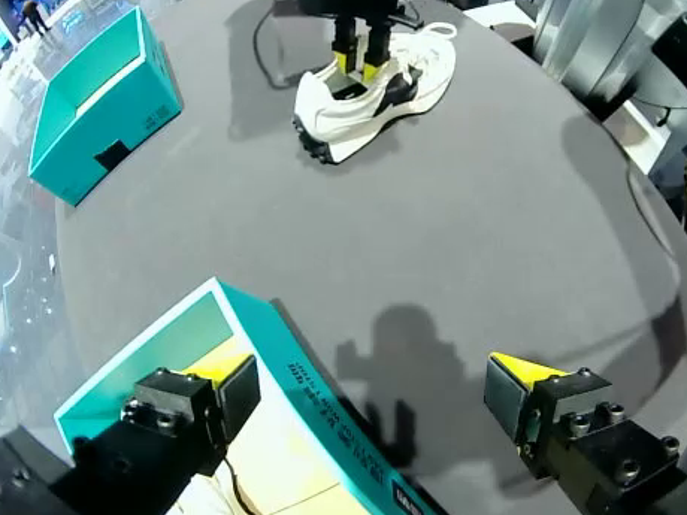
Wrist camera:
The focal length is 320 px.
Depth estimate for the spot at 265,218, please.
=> ~15.7 in
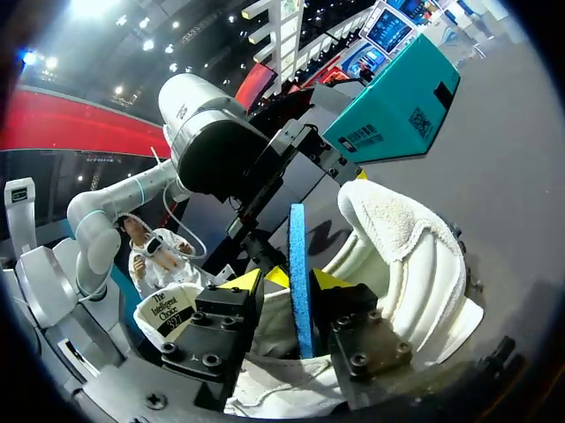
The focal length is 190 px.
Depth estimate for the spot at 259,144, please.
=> ~6.3 in
